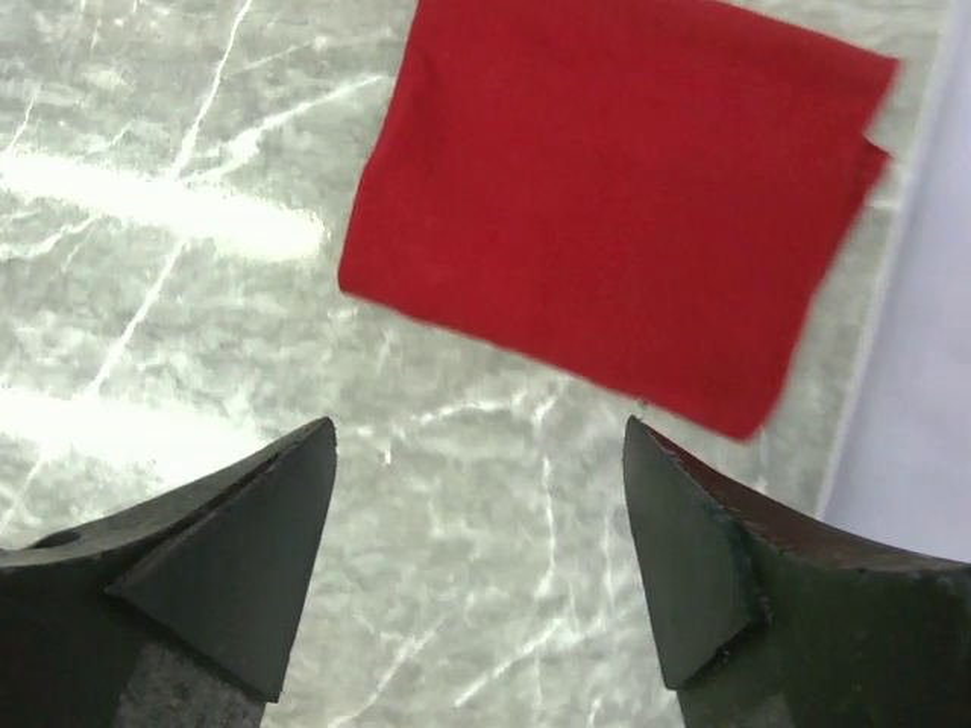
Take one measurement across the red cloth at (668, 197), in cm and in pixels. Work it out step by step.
Physical size ≈ 24.8 cm
Endpoints: (391, 101), (833, 255)
Apparent size = √((833 − 391)² + (255 − 101)²) = 468 px
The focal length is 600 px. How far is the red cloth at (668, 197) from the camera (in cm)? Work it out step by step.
Depth = focal length × physical size ÷ apparent size = 600 × 24.8 ÷ 468 = 31.8 cm
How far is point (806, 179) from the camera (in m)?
0.316
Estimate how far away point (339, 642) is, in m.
0.346
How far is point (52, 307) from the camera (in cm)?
31.7
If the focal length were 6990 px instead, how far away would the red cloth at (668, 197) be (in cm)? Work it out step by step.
Depth = focal length × physical size ÷ apparent size = 6990 × 24.8 ÷ 468 = 370.4 cm
